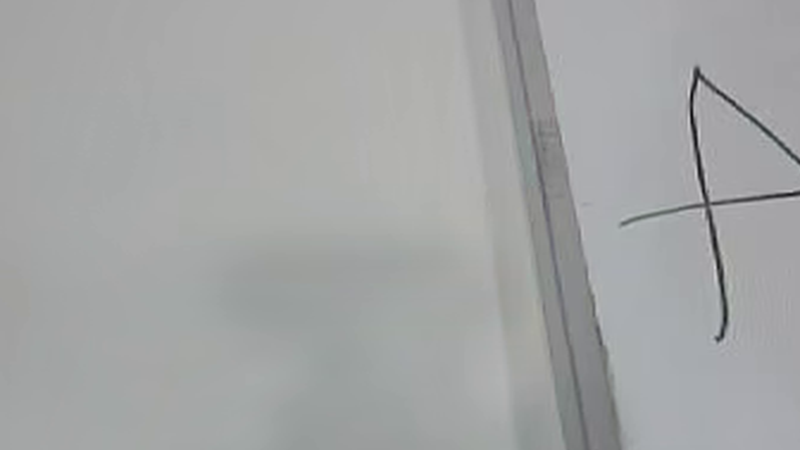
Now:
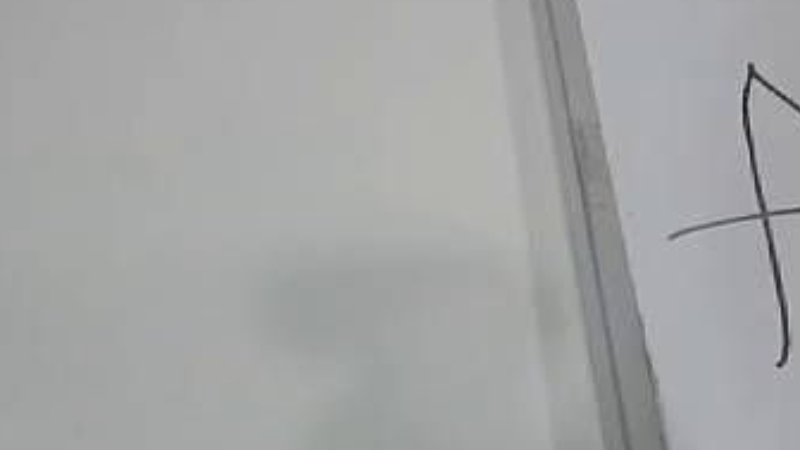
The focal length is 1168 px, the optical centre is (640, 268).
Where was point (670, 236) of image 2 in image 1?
[622, 223]
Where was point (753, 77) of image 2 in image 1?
[699, 79]
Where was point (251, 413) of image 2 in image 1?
[234, 383]
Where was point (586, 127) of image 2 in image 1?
[545, 124]
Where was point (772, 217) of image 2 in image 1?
[714, 207]
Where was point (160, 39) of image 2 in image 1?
[143, 36]
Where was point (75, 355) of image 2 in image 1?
[67, 330]
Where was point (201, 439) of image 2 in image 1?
[188, 406]
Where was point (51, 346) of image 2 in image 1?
[44, 321]
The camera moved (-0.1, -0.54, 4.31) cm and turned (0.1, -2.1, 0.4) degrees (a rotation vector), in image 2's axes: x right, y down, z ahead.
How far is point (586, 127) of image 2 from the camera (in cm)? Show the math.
In image 1: (545, 124)
Lens distortion: small
With the camera's turn undone = (545, 124) rotated by (-0.1, 2.1, -0.4) degrees = (587, 127)
Disparity in x = 587 − 586 = 1 px, too small to triangulate
Estimated depth ≈ 49.2 cm
